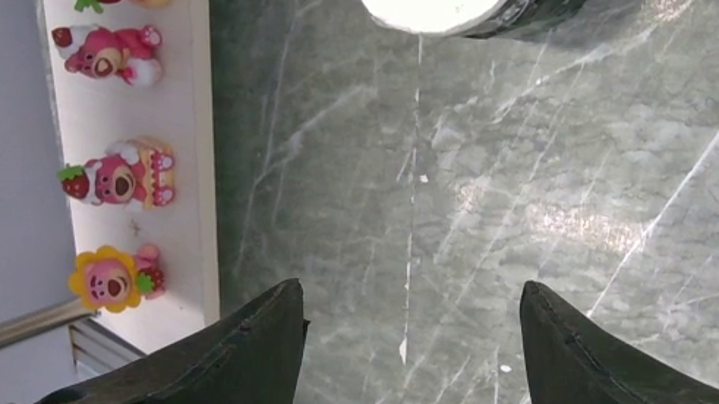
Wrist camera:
(1) How far in front of the end effector tip, along its axis, is the little red toy at [95, 51]?
[A] 248 millimetres
[B] 42 millimetres
[C] 76 millimetres
[D] 137 millimetres
Solution: A
(2) Does the end effector need a leftward or rightward shift to align with the little red toy at [95, 51]?
[A] left
[B] right
Solution: A
